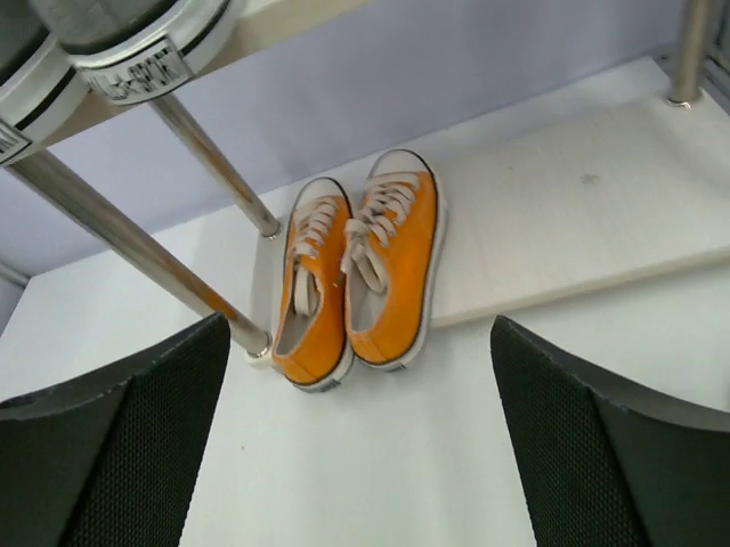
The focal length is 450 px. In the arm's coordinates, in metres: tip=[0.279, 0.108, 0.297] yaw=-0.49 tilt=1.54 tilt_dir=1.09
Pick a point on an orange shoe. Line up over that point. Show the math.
Orange shoe: at (396, 233)
Where the gripper would land: (500, 495)
Offset right in the picture ≈ -0.036 m
Offset up in the picture ≈ 0.193 m
Picture right, in the arm's axes = (cos(yaw), sin(yaw)) = (cos(-0.49), sin(-0.49)) = (0.882, -0.471)
Picture up, in the arm's axes = (-sin(yaw), cos(yaw)) = (0.471, 0.882)
Move = offset right × picture right + offset up × picture up = -0.036 × (0.882, -0.471) + 0.193 × (0.471, 0.882) = (0.059, 0.187) m
Target = tip + move = (0.279, 0.108) + (0.059, 0.187) = (0.338, 0.295) m
Length of the move = √(0.059² + 0.187²) = 0.196 m
Lined up before the move (within 0.02 m)? 0.196 ≥ 0.02, so no
